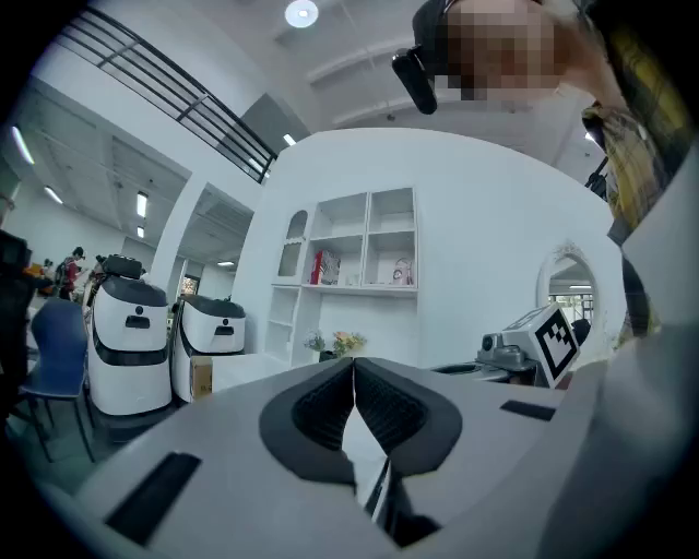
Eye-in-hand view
Prompt: I'd like to know the distance between point (335, 268) and point (288, 214). (Unit: feet) Number only.
Response: 2.0

Prompt: Identify whichever of point (378, 321) and point (253, 278) lies farther from the camera.
Response: point (253, 278)

Prompt: Identify whichever of point (370, 152) and point (215, 200) lies farther from the camera.
Response: point (215, 200)

Prompt: Which is nearer to the camera, would you say: point (288, 214) or point (348, 130)?
Response: point (288, 214)

